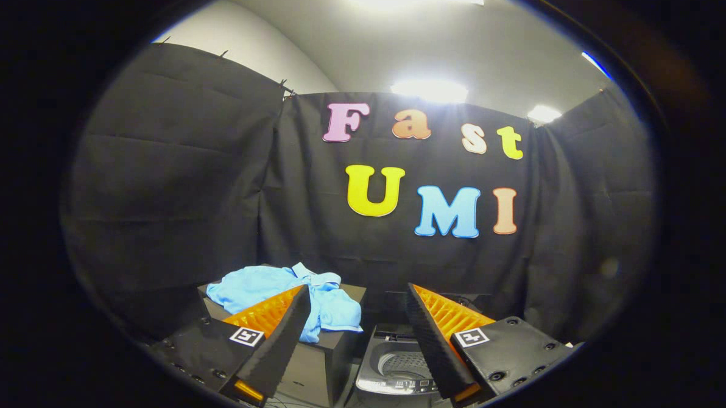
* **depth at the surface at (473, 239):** 36.6 inches
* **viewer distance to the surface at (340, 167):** 42.7 inches
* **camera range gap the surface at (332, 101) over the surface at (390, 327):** 22.1 inches
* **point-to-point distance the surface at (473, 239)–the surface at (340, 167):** 34.4 inches
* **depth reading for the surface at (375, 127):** 42.8 inches
